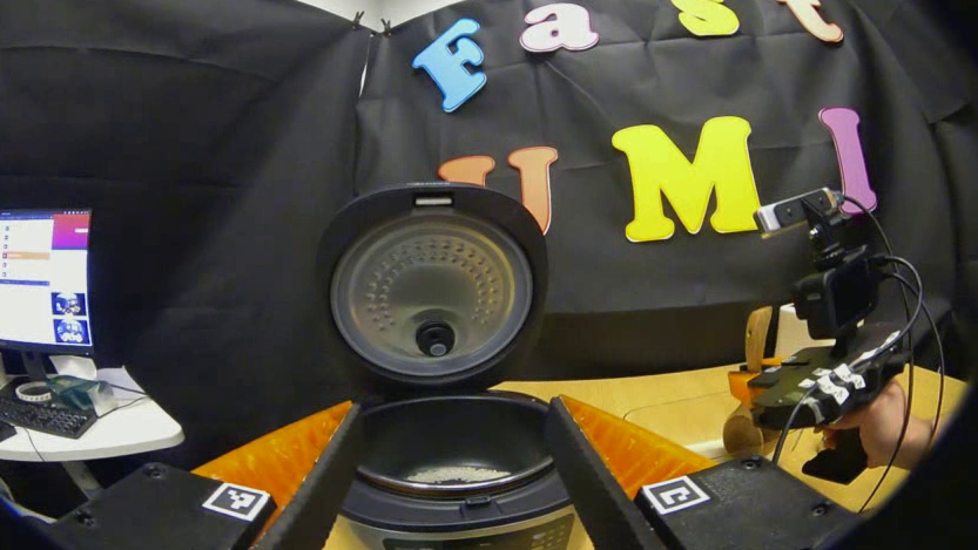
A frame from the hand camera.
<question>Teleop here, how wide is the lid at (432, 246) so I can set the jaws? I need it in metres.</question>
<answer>approx. 0.196 meters</answer>
